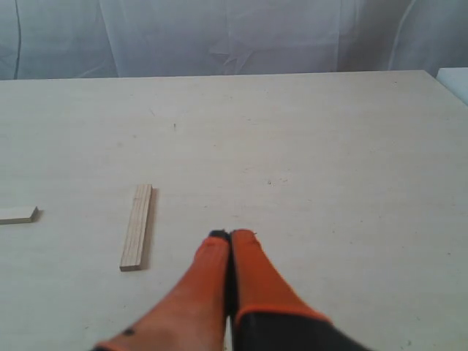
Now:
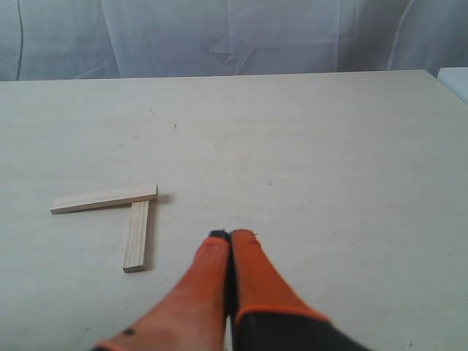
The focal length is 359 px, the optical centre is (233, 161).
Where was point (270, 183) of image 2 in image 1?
[269, 183]
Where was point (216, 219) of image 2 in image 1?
[215, 218]
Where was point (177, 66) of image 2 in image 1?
[176, 66]
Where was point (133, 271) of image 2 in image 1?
[130, 270]
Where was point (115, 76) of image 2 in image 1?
[114, 75]
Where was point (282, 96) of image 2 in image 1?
[282, 96]
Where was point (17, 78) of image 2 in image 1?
[15, 77]
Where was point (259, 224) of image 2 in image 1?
[258, 223]
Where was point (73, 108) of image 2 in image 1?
[71, 107]
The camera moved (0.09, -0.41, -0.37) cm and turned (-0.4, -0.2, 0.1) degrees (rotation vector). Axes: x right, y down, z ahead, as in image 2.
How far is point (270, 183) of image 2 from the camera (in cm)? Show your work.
Same point in image 1: (269, 183)
Lens distortion: small
With the camera's turn undone = (269, 183) rotated by (0.4, 0.2, -0.1) degrees = (270, 180)
Shift in y = 180 − 183 = -3 px, too small to triangulate
Estimated depth ≈ 41.9 cm
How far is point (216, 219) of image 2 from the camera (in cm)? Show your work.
Same point in image 1: (215, 218)
Lens distortion: small
With the camera's turn undone = (215, 218) rotated by (0.4, 0.2, -0.1) degrees = (216, 215)
Shift in y = 215 − 219 = -4 px, too small to triangulate
Estimated depth ≈ 37.5 cm
